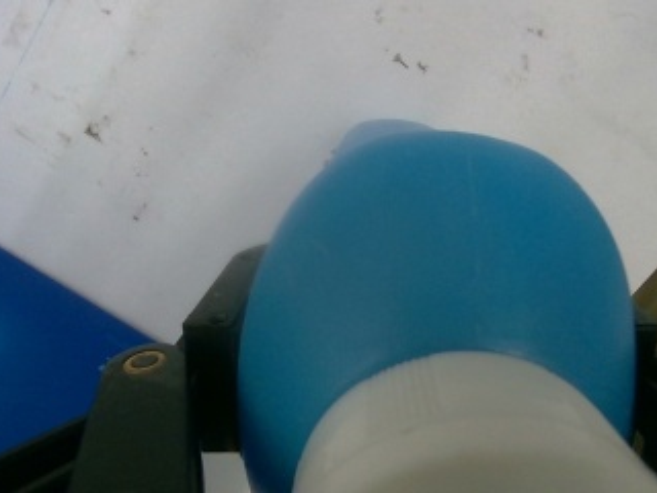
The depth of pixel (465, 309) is 6 cm.
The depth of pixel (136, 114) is 22 cm.
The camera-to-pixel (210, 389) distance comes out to 8 cm.
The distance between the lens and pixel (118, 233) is 23 cm.
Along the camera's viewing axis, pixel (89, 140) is 22 cm out.
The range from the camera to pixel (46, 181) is 23 cm.
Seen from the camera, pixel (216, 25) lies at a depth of 20 cm.
